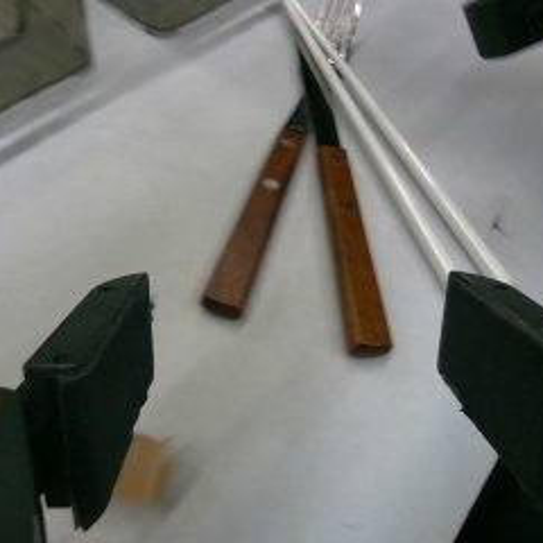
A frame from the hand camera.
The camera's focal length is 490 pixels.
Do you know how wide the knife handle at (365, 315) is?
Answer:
0.6 in.
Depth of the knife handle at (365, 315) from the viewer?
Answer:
7.0 in.
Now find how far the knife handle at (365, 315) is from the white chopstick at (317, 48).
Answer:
6.4 in.
